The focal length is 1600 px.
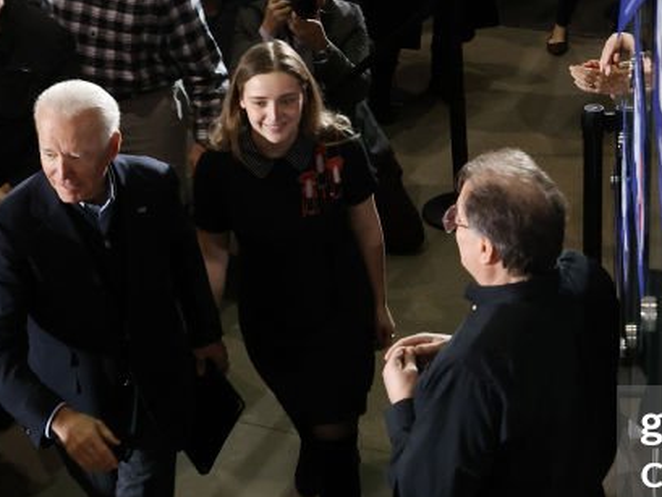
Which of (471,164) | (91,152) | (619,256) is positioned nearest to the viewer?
(471,164)

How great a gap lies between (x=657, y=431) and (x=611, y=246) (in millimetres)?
3249

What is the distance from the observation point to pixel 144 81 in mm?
5026

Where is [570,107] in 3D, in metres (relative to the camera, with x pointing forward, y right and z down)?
(7.26, 1.09, -0.64)

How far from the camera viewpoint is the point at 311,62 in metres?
5.21

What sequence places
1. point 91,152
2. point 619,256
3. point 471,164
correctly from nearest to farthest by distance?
point 471,164 < point 91,152 < point 619,256

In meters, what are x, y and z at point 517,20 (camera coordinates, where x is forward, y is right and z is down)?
(8.52, 1.00, -1.22)

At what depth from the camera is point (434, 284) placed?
229 inches

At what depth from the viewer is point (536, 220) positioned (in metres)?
2.74

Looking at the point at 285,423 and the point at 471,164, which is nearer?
the point at 471,164

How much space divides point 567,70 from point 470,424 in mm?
5321

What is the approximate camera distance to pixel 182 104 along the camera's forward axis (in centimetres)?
521

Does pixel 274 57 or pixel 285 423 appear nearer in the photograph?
pixel 274 57

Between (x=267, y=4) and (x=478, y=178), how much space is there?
9.67 feet

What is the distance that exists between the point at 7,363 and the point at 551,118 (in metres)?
4.05

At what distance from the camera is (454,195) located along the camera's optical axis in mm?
6312

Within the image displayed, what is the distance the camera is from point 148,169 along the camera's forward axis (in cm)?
367

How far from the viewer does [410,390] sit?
300 cm

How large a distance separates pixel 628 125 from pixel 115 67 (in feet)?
5.25

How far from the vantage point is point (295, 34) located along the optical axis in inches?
205

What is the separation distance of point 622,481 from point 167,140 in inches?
73.7

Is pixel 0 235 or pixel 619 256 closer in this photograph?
pixel 0 235

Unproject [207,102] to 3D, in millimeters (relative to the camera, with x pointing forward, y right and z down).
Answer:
(5077, -384, -457)
